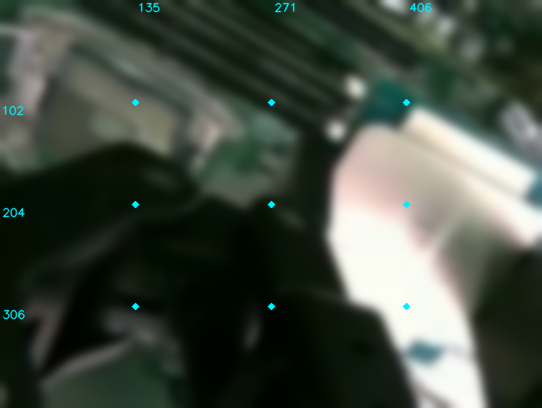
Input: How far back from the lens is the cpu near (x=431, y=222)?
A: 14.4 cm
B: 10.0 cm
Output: A
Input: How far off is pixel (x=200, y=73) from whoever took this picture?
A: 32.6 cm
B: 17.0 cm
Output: A
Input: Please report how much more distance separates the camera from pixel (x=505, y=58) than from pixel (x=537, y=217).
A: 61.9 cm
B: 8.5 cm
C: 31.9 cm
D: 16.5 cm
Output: D
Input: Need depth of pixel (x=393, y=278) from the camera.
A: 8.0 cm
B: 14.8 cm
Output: B
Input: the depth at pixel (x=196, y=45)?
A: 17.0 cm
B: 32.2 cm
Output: B
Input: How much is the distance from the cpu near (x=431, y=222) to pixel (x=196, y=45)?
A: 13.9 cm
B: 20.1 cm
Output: B
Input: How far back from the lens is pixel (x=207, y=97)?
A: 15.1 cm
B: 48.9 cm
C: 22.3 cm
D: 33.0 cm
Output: D
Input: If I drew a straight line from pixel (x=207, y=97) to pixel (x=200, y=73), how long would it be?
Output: 1.1 cm
